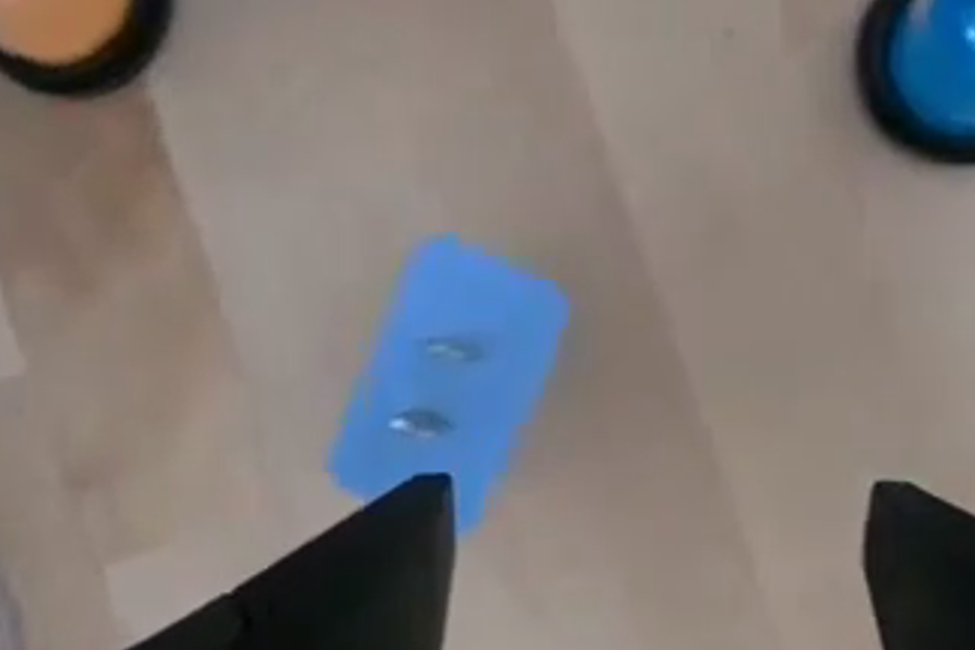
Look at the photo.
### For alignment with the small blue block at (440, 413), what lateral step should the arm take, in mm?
Left 31 mm

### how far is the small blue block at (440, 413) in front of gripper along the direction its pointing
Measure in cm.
5.0 cm

